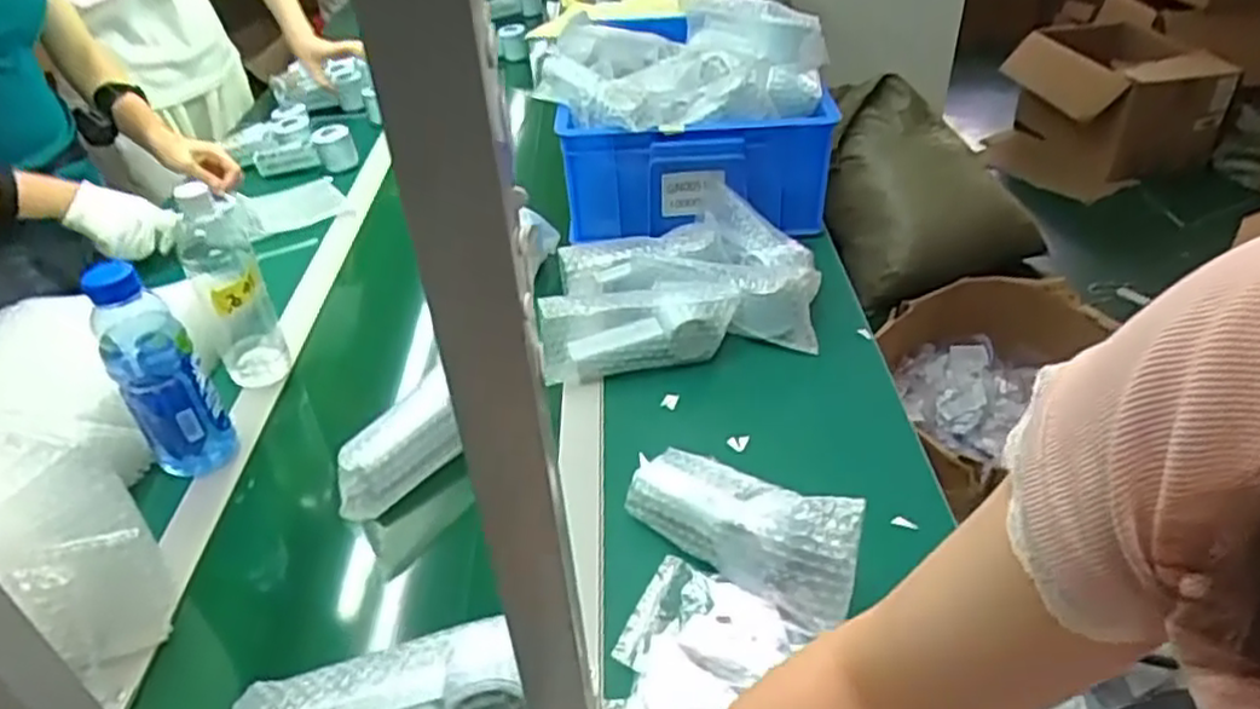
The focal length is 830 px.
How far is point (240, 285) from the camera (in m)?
0.817
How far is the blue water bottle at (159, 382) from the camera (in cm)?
75.1
